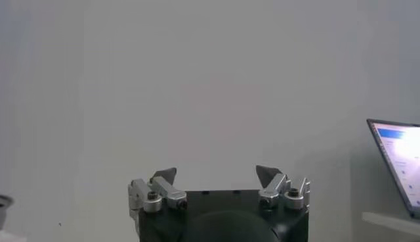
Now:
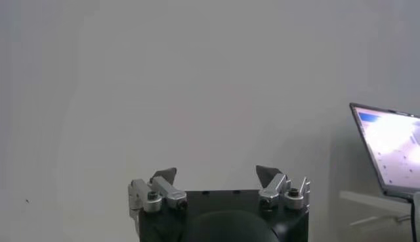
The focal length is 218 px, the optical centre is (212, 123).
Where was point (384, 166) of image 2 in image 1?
[410, 186]
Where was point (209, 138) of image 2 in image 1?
[224, 161]
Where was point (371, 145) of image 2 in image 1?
[394, 164]
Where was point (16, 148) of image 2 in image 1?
[50, 177]
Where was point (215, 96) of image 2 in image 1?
[228, 120]
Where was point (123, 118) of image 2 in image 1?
[142, 145]
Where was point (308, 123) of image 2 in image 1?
[325, 142]
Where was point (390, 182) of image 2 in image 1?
[417, 203]
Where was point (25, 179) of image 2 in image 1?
[58, 205]
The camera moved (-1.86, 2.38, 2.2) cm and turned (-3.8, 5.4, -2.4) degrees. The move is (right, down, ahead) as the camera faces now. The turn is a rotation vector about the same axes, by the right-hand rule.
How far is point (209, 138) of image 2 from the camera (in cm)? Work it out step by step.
Same point in image 1: (224, 161)
Lens distortion: small
With the camera's turn undone = (224, 161) rotated by (3.8, -5.4, 2.4) degrees = (202, 146)
Shift in y = 146 - 138 = 8 px, too small to triangulate
Estimated depth: about 56.8 cm
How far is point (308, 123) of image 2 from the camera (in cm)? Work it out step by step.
Same point in image 1: (325, 142)
Lens distortion: small
With the camera's turn undone = (325, 142) rotated by (3.8, -5.4, 2.4) degrees = (299, 131)
Shift in x = 299 - 308 = -9 px, too small to triangulate
Estimated depth: about 64.4 cm
